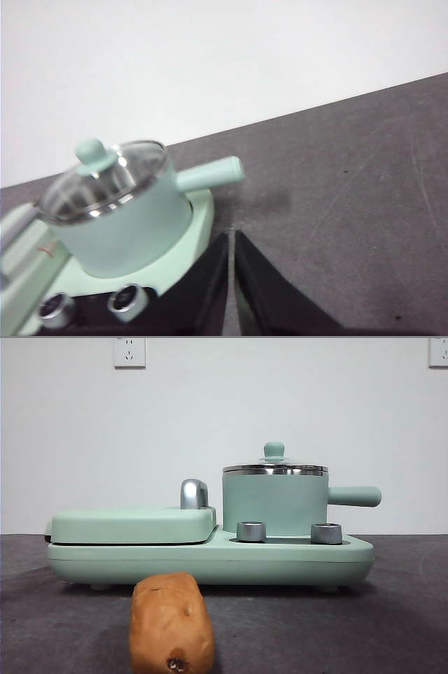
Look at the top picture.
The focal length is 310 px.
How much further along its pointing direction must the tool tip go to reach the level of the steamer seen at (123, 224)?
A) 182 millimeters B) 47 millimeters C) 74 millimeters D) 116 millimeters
A

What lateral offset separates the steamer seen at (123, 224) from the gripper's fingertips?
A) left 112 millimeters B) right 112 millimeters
A

